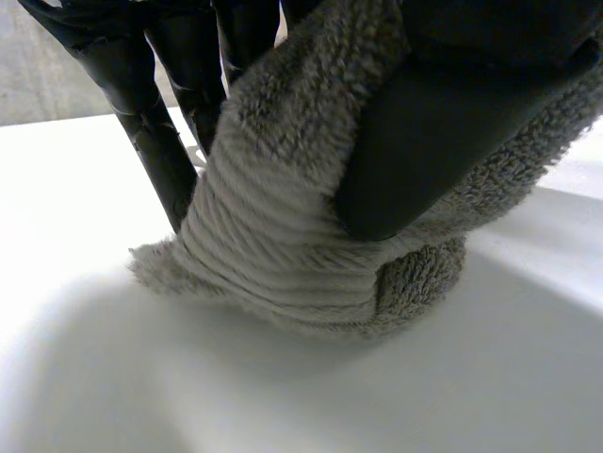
Given 86 cm, is pixel column 63, row 70 nearer the camera than that? True or false?
True

Please report the distance between the lens and pixel column 73, row 107.
The depth is 53.6 cm.

In three-dimensional space, how far apart are pixel column 73, row 107 and pixel column 63, row 70?
It comes to 5.0 cm.

